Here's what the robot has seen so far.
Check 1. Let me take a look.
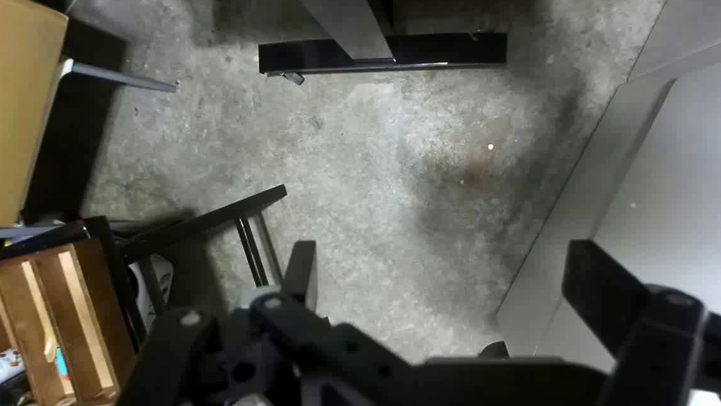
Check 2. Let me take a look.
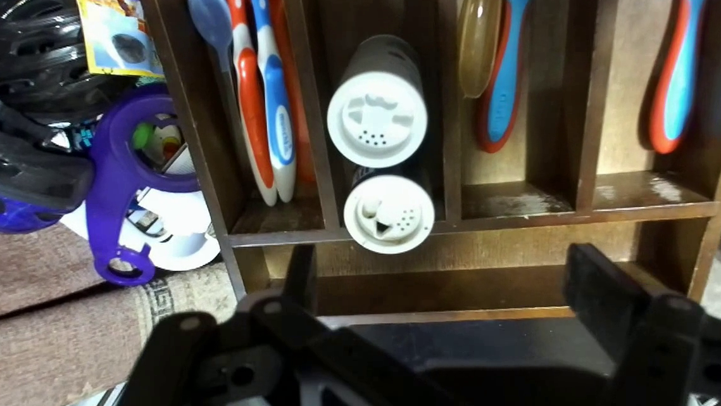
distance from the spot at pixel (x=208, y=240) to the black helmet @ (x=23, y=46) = 41 centimeters.
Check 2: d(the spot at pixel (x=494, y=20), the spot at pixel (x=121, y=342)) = 84 centimeters.
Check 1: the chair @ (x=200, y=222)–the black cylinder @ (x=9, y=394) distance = 42 centimeters.
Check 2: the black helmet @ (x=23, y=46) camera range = 59 centimeters.
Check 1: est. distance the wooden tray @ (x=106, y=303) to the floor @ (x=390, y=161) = 79 centimeters.
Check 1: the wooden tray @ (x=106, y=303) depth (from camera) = 69 centimeters.
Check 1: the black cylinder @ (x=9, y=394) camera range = 67 centimeters.
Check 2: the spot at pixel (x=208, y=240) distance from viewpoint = 85 centimeters.
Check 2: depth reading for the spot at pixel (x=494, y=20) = 24 centimeters.
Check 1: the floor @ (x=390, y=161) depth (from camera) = 128 centimeters.
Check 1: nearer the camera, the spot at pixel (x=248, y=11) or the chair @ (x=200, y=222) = The chair @ (x=200, y=222).
